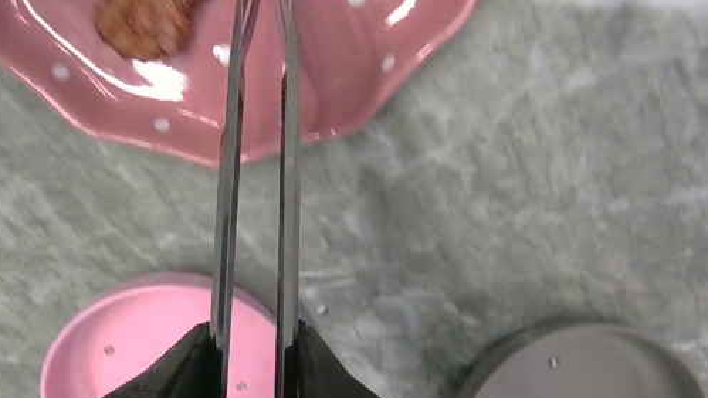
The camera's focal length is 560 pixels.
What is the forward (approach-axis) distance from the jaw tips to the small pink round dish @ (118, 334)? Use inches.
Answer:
About 2.1 in, forward only.
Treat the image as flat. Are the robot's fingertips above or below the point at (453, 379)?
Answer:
The robot's fingertips appear above the point at (453, 379) in the image.
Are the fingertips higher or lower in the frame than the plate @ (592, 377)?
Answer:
The fingertips are higher in the frame.
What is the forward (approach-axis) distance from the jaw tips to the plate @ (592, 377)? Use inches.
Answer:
About 1.7 in, forward only.
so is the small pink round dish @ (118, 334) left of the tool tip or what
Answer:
Yes.
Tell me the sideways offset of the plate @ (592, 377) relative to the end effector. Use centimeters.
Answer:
15.0 cm to the right to line up with the plate @ (592, 377).
